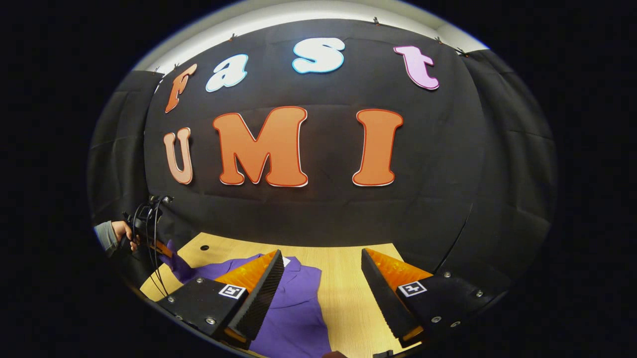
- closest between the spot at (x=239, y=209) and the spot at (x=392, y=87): the spot at (x=392, y=87)
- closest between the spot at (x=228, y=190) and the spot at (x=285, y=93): the spot at (x=285, y=93)
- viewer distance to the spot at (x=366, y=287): 44.2 cm
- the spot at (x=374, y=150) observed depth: 48.2 cm
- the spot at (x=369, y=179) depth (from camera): 52.5 cm
